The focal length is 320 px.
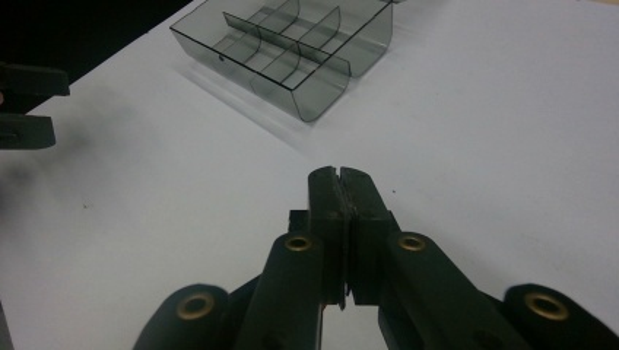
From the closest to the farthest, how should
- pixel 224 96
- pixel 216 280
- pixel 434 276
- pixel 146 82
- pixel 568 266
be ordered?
pixel 434 276, pixel 568 266, pixel 216 280, pixel 224 96, pixel 146 82

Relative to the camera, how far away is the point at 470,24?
284 mm

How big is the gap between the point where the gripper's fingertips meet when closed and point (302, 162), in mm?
132

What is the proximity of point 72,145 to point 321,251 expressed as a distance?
1.148 feet

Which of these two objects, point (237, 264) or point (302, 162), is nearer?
point (237, 264)

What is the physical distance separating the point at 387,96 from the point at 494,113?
7.9 cm

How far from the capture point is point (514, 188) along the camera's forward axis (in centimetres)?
19.6

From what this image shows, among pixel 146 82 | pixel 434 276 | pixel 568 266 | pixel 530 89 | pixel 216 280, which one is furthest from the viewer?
pixel 146 82

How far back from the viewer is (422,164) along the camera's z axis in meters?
0.22

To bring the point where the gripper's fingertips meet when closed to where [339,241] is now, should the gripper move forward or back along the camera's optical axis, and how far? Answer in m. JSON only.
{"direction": "back", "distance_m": 0.033}

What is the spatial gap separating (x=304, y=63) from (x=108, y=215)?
213mm

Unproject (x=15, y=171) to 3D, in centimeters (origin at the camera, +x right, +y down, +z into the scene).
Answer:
(-29.4, -0.3, 31.5)

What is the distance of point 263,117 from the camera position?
0.28 m

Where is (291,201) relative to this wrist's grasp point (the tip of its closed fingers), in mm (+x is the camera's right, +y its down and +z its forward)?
(-21, 13, 114)

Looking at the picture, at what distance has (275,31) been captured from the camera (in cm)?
33.2

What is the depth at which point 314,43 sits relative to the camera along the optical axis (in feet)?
0.99

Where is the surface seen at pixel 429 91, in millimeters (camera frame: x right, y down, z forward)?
(97, -67, 253)

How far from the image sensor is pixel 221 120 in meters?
0.29

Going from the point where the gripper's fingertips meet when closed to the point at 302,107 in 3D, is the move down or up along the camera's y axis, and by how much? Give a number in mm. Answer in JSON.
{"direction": "up", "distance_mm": 58}

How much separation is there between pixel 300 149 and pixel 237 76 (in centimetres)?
9.6

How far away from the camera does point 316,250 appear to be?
0.227 ft

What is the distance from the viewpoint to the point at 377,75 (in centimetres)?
27.5

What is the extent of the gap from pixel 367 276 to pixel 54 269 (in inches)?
10.61

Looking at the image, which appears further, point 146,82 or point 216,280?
point 146,82

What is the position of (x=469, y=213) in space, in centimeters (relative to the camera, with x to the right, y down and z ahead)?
(9.9, 2.4, 19.4)

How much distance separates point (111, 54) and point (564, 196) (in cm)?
50.3

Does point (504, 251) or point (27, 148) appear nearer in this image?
point (504, 251)
